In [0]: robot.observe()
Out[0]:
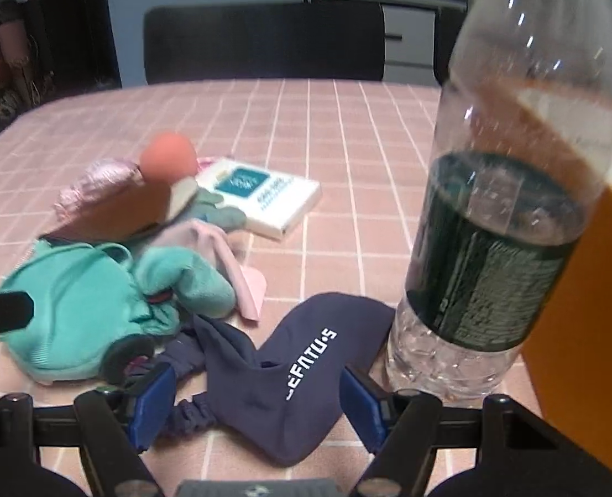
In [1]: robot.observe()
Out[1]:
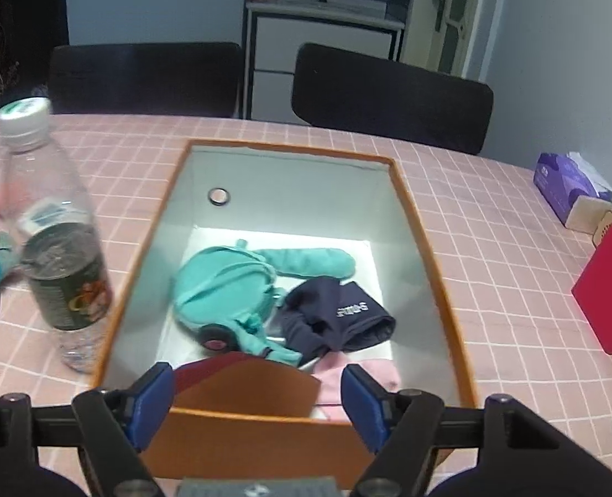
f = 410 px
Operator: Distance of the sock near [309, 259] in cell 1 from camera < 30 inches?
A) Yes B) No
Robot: A
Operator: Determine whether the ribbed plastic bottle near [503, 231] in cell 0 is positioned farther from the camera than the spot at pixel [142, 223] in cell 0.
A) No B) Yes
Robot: A
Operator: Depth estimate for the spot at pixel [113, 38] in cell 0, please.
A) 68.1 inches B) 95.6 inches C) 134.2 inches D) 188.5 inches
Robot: A
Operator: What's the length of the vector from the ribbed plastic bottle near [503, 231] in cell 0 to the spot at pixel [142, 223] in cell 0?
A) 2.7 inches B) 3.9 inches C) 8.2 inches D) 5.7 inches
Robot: C
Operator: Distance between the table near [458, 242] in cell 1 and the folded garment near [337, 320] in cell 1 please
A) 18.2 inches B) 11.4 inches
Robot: B
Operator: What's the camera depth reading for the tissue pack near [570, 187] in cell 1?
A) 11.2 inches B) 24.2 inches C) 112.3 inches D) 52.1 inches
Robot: B
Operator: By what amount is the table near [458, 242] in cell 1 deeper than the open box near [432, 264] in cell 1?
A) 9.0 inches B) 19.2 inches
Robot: A
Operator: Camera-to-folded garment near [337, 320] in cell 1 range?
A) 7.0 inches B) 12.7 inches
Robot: B
